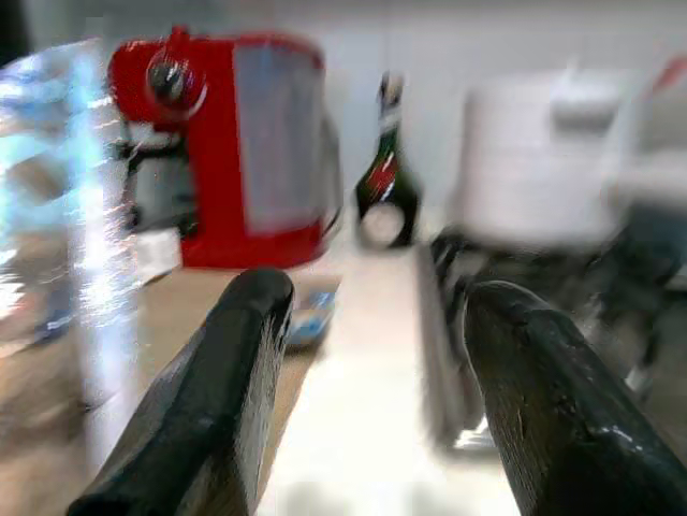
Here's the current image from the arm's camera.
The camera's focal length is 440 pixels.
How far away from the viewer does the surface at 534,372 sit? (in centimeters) Around 7.0 centimeters
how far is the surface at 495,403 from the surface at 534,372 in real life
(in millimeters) Around 23 millimeters
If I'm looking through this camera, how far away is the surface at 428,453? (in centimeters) Around 21.0 centimeters
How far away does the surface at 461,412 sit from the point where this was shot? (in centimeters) Around 23.3 centimeters
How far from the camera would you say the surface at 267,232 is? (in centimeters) Around 48.5 centimeters
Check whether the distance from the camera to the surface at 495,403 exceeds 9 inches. Nope
